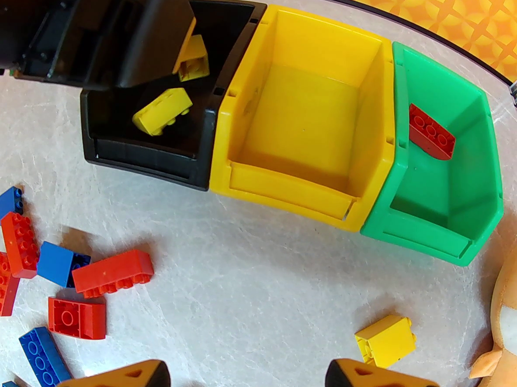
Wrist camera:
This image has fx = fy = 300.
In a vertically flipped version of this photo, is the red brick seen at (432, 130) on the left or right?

right

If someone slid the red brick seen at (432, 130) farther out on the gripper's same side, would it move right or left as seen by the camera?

right

